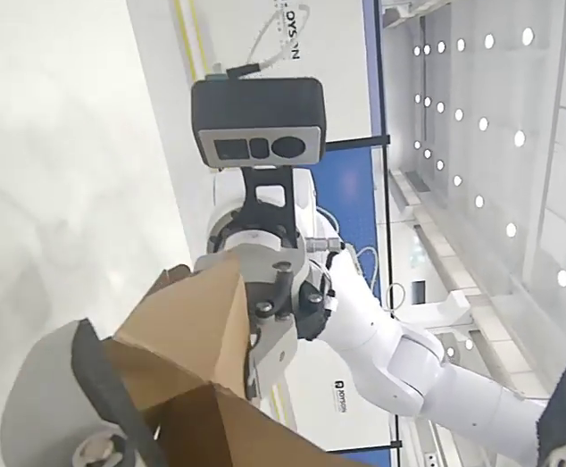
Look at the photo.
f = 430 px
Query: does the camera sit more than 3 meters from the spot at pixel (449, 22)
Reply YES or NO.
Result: YES
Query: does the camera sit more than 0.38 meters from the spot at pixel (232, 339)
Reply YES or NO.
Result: NO
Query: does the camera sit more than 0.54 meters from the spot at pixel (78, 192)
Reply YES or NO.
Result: NO
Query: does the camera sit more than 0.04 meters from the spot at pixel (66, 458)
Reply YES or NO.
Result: YES
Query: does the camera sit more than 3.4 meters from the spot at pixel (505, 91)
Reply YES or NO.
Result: YES
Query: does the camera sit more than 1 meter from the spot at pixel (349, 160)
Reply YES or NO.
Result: YES
